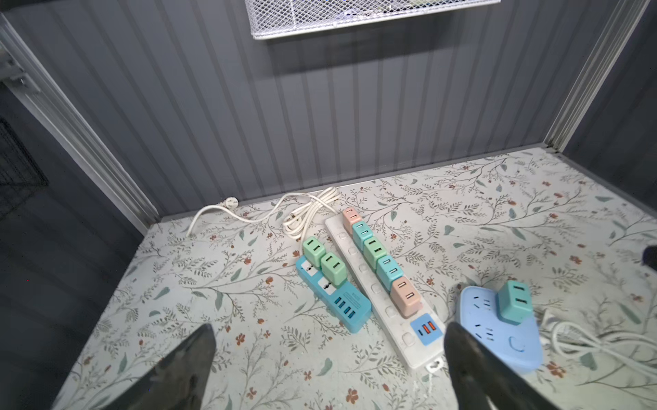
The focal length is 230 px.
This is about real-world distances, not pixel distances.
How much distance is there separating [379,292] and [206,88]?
0.514m

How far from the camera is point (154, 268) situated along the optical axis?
51.7 cm

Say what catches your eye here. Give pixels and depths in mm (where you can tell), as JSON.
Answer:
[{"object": "white strip", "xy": [358, 265], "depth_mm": 427}, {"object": "coiled cord", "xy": [309, 209]}, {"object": "blue strip", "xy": [341, 305], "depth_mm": 383}]

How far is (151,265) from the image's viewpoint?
52.4cm

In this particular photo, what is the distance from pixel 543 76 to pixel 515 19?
0.179 metres

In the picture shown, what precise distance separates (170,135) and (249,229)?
0.272 m

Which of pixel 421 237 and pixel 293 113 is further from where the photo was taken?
pixel 293 113

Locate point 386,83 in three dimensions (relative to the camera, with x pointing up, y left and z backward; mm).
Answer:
(263, -134, -535)

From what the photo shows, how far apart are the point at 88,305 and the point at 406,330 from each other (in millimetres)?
617

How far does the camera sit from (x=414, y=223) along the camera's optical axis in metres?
0.521

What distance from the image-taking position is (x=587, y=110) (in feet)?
2.003

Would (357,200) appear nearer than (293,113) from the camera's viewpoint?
No

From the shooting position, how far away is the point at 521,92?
595mm

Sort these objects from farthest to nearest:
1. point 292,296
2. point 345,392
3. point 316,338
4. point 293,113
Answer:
point 293,113 > point 292,296 > point 316,338 > point 345,392

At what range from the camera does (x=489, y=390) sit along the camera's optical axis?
0.068 metres

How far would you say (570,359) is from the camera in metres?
0.318

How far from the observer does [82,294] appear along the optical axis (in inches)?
18.15

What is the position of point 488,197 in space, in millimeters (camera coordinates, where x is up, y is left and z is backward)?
(16, -378, -547)
